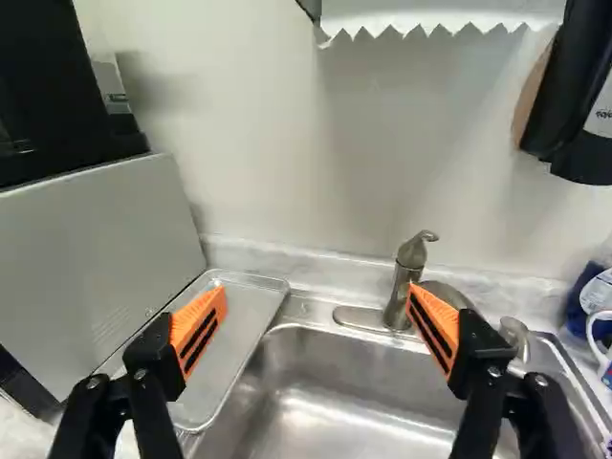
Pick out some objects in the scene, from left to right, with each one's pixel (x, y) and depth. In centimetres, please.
gray metal appliance: [89, 255], 33.0 cm
metal baking tray: [252, 300], 53.2 cm
stainless steel sink: [314, 386], 52.1 cm
metal faucet: [411, 257], 37.8 cm
metal faucet: [513, 331], 39.1 cm

